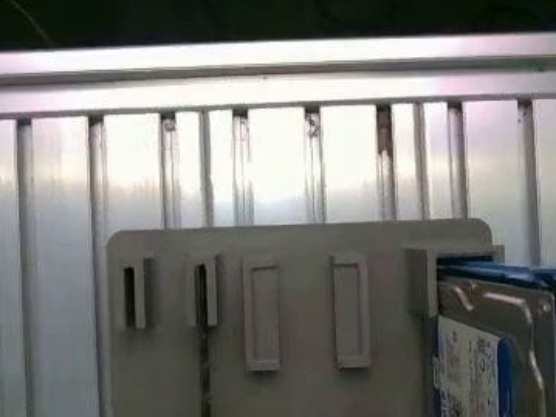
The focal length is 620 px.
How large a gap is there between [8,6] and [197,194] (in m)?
1.038

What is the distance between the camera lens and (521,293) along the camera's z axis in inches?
8.20

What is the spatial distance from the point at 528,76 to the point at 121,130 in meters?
0.230

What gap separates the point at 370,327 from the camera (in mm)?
329

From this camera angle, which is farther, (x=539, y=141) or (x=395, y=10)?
(x=395, y=10)

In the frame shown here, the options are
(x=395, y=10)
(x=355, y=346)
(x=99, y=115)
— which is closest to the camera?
(x=355, y=346)

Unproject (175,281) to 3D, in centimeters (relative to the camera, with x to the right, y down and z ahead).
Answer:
(-5.5, 3.9, 32.9)

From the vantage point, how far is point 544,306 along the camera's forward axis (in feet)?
0.625

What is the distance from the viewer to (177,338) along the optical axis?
0.327 meters

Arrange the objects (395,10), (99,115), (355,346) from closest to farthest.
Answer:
(355,346) < (99,115) < (395,10)

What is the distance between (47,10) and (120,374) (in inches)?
40.97

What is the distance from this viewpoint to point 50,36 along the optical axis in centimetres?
118.0

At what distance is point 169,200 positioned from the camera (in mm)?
343

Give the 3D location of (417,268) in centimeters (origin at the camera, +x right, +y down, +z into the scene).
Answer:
(7.0, 3.1, 31.2)

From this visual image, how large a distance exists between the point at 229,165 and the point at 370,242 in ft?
0.289

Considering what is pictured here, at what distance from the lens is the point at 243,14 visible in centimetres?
119.1

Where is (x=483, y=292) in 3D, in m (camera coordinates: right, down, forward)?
(0.081, 0.033, 0.241)

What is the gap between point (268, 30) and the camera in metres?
1.192

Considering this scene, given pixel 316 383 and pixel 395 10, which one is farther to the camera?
pixel 395 10

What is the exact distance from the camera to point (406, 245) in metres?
0.334

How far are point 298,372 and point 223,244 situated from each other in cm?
8.0

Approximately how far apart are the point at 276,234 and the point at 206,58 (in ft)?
0.346

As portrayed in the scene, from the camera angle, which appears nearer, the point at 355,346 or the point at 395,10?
the point at 355,346
